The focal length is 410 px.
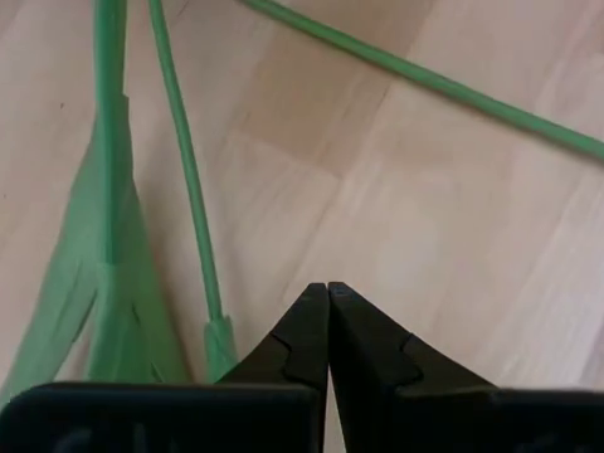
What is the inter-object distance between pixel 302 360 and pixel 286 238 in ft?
0.242

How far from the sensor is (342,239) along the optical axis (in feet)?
0.447

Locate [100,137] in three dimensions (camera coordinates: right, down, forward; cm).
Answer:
(-7.1, -3.1, 13.8)

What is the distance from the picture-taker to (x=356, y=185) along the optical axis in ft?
0.459

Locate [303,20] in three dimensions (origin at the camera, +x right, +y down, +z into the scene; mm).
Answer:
(0, -76, 150)

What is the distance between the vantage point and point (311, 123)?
0.144 m

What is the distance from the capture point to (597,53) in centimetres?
15.3

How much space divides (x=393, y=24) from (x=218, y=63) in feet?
0.216

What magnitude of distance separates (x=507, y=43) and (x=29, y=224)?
181 mm

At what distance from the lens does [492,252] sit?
0.137m

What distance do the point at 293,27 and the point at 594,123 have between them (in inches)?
4.38

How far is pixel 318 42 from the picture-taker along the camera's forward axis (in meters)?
0.150

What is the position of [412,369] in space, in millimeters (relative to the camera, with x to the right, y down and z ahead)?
(17, 22, 62)

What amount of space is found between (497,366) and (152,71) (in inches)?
6.07

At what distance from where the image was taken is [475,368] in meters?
0.130

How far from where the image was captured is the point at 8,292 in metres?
0.129

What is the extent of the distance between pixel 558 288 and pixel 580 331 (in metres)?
0.015

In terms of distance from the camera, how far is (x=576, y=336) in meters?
0.133
